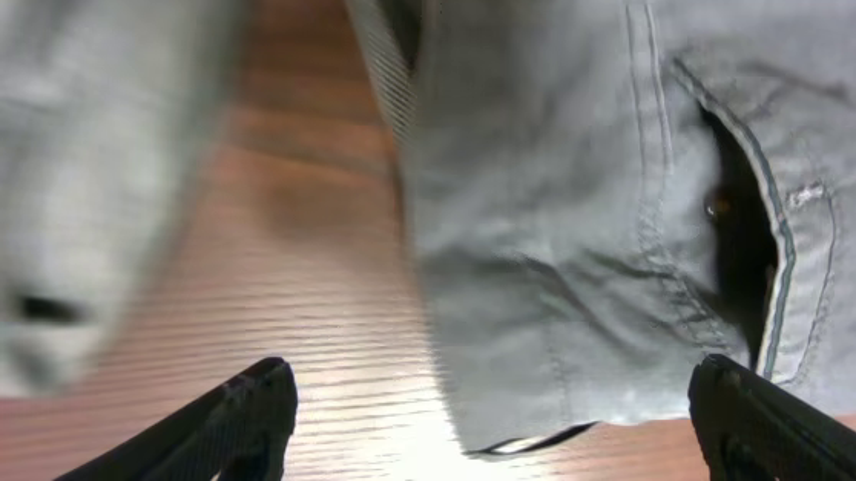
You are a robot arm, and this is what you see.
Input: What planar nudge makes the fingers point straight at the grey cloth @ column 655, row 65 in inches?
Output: 2.6 inches right, then 1.4 inches up.
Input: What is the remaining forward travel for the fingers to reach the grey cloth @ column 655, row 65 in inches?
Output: Roughly 5.4 inches.
